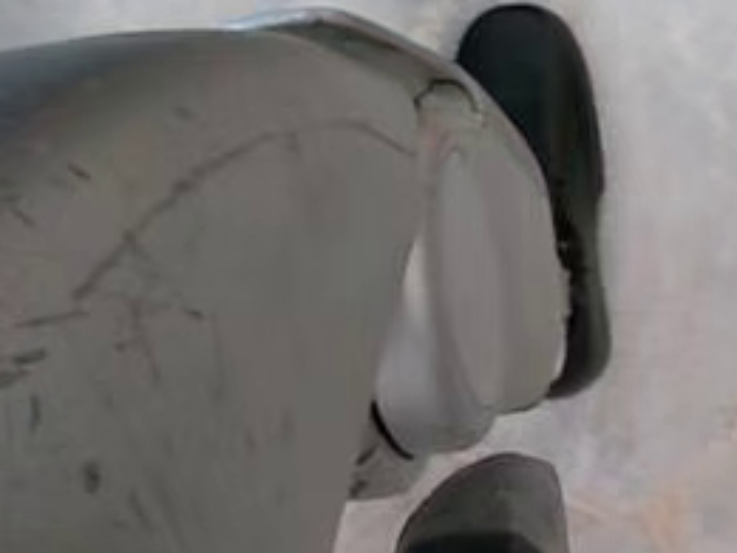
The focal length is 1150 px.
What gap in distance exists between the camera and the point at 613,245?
0.596 meters

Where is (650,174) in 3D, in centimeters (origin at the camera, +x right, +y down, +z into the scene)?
(14.7, -5.4, 58.9)

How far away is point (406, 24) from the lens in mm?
598

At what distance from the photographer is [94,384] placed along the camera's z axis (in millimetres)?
109

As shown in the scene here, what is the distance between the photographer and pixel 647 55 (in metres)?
0.582

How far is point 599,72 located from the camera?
1.925 feet

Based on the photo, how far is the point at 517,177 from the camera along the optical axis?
1.326ft

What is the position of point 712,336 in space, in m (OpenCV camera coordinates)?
(0.185, 0.031, 0.595)

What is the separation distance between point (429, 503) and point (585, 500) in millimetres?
554

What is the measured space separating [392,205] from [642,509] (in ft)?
1.339

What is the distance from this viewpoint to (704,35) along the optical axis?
0.577 meters

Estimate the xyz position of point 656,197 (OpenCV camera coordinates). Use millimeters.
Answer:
(151, -42, 590)

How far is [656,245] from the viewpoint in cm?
59.3

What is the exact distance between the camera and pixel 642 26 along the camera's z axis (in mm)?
581

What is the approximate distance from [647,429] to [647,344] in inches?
1.88

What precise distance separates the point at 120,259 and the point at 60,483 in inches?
0.93

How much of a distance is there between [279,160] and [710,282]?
0.470 m

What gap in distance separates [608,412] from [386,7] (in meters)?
0.241
